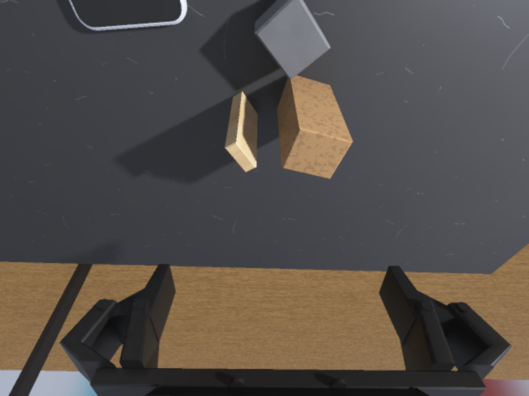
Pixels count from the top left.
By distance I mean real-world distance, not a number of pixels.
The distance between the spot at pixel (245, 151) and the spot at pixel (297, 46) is 0.070 metres.
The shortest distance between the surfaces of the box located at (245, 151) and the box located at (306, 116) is 0.017 metres.
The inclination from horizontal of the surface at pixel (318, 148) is 0°.
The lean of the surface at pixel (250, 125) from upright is 0°.
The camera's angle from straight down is 45°.
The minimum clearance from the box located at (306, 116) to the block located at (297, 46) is 0.006 metres.
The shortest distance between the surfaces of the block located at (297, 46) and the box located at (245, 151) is 0.038 metres.
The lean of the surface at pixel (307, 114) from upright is 0°.
